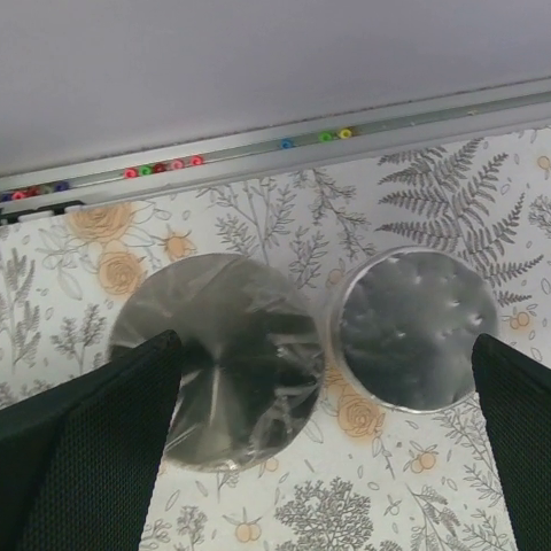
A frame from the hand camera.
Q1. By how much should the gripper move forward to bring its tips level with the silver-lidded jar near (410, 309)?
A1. 16 millimetres

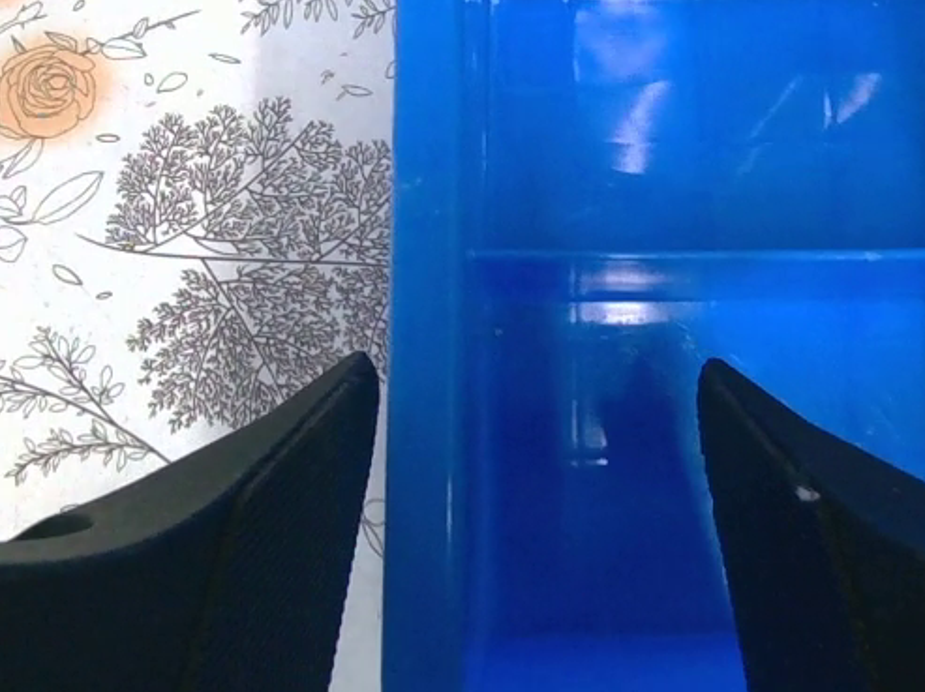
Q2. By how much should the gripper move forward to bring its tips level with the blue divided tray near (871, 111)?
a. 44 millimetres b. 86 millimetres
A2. b

